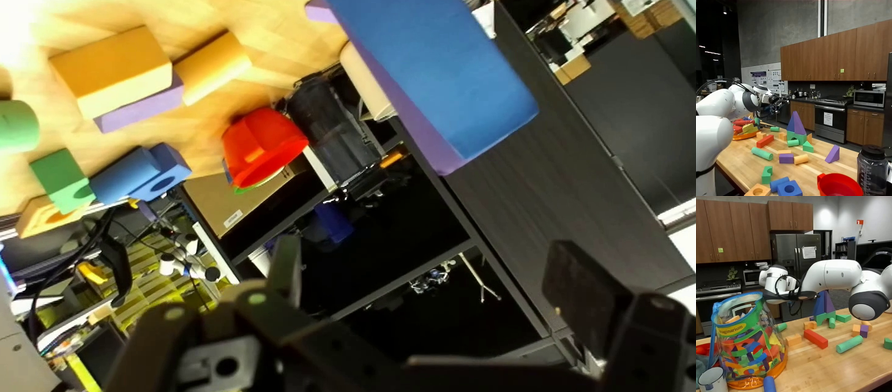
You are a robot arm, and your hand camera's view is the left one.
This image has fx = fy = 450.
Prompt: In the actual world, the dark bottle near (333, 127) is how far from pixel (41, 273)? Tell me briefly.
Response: ~54.4 cm

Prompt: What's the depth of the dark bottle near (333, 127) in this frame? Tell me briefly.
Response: Roughly 75.5 cm from the viewpoint.

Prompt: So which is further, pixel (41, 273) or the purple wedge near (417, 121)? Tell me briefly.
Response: Probably pixel (41, 273).

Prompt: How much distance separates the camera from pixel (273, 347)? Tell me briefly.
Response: 9.6 cm.

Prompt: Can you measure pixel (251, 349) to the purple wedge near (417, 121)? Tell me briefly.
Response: It's about 12.3 cm.

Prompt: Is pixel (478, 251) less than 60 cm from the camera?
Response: No

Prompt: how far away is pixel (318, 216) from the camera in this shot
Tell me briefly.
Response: That's 154.9 cm.

